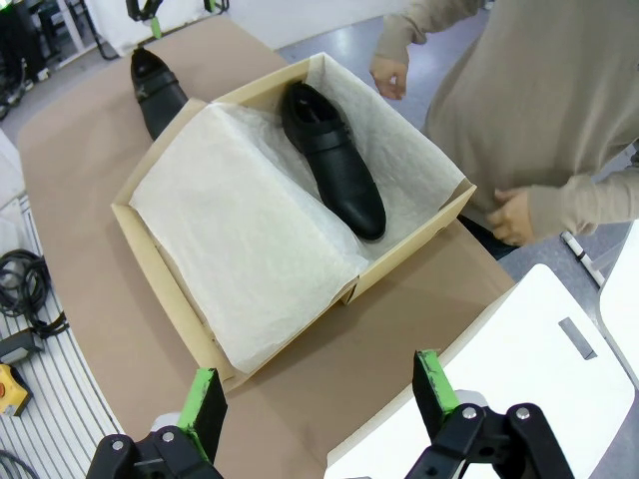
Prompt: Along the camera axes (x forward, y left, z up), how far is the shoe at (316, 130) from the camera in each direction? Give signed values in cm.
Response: (49.6, 0.6, 16.6)

